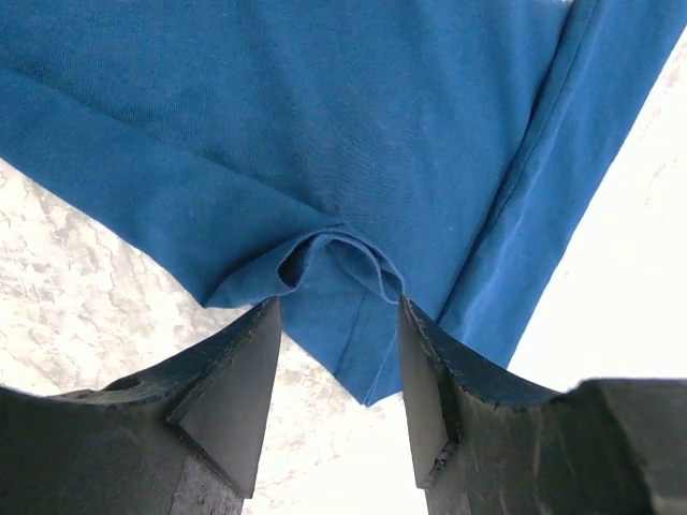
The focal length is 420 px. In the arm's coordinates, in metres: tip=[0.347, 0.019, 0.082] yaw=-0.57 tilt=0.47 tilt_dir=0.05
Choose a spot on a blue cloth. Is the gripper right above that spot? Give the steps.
Blue cloth: at (339, 158)
Where the gripper would land: (306, 253)
Offset right in the picture ≈ 0.027 m
Offset up in the picture ≈ 0.027 m
Picture right, in the arm's axes = (cos(yaw), sin(yaw)) = (cos(-0.57), sin(-0.57)) = (0.842, -0.540)
Picture up, in the arm's axes = (-sin(yaw), cos(yaw)) = (0.540, 0.842)
Move = offset right * picture right + offset up * picture up = 0.027 * (0.842, -0.540) + 0.027 * (0.540, 0.842) = (0.037, 0.008) m
New position = tip + move = (0.347, 0.019) + (0.037, 0.008) = (0.384, 0.027) m
Distance to move = sqrt(0.037^2 + 0.008^2) = 0.038 m
Lined up (within 0.02 m)? 0.038 >= 0.02, so no
